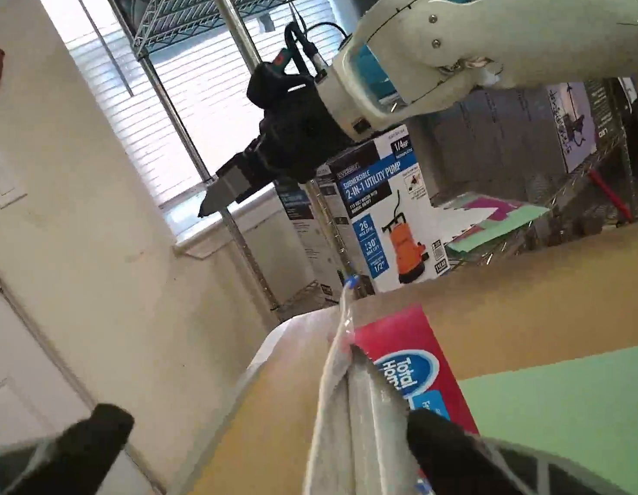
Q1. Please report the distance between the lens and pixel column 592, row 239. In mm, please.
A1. About 465 mm.

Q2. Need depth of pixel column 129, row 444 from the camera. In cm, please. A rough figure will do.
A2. About 100 cm.

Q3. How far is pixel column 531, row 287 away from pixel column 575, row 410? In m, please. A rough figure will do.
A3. About 0.18 m.

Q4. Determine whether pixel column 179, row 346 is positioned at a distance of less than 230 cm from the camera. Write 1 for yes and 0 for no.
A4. 1

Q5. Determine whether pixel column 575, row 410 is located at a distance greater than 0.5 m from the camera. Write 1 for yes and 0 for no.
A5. 0

